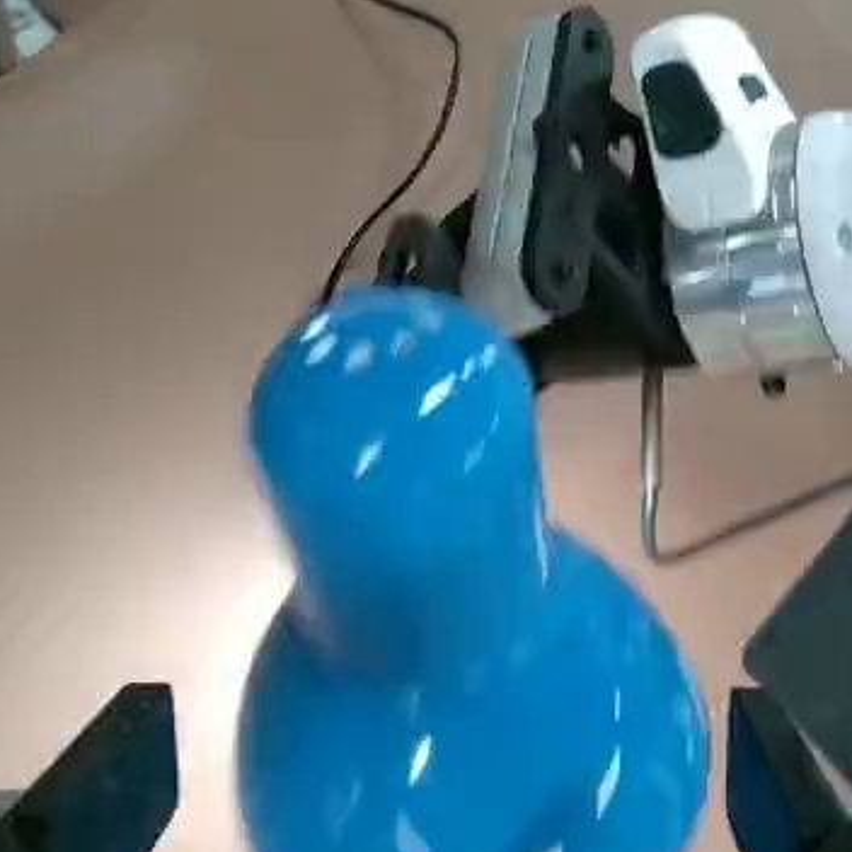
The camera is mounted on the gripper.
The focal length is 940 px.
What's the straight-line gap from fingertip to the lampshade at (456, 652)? approx. 1.1 cm
